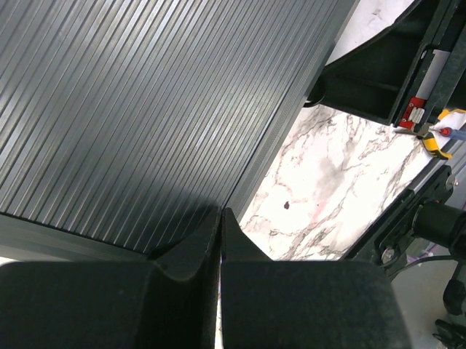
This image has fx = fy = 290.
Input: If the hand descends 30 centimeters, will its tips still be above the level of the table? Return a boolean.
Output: false
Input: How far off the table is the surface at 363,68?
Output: It's 8.7 centimeters up.
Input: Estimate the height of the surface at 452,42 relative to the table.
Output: It's 13.4 centimeters up.
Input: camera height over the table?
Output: The camera is at 22.9 centimeters.
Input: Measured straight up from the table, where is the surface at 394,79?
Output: It's 10.8 centimeters up.
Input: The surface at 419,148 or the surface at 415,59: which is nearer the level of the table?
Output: The surface at 419,148 is lower.
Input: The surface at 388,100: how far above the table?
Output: It's 10.8 centimeters up.
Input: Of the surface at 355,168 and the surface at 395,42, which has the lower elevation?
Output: The surface at 355,168 is lower.
